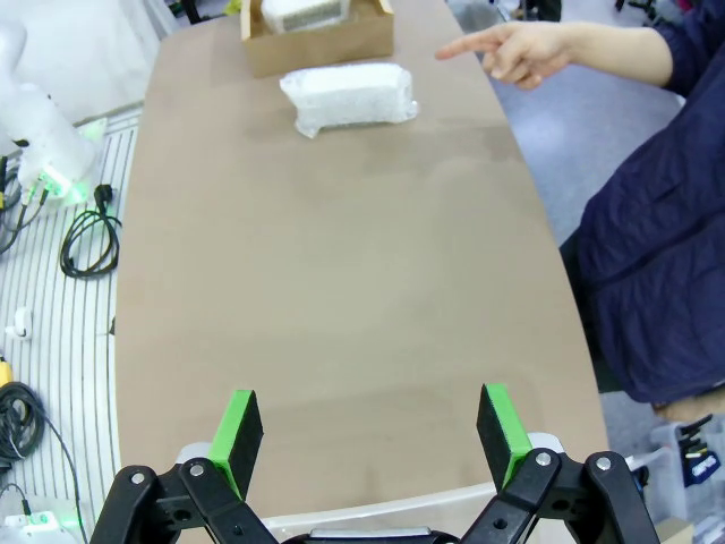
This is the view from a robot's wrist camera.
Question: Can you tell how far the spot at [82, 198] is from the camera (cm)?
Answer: Depth: 71.5 centimetres.

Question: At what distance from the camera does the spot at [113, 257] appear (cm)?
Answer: Roughly 66.3 centimetres.

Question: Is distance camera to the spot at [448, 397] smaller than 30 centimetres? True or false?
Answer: False

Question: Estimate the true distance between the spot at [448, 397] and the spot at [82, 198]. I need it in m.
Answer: Somewhere around 0.794 metres.

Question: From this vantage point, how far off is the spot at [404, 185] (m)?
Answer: 0.539 metres or so.

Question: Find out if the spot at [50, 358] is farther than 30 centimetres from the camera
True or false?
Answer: True

